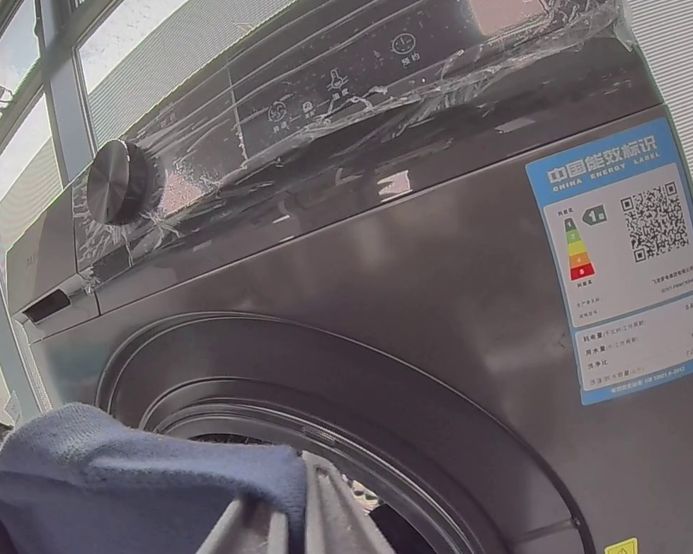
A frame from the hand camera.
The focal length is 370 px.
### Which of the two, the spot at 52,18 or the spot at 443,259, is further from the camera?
The spot at 52,18 is more distant.

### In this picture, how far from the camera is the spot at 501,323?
Around 15.9 cm.

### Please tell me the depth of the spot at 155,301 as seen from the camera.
About 23.0 cm from the camera.

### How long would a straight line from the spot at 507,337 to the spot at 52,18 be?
They're about 209.9 cm apart.

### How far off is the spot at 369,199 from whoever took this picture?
Estimated at 16.6 cm.

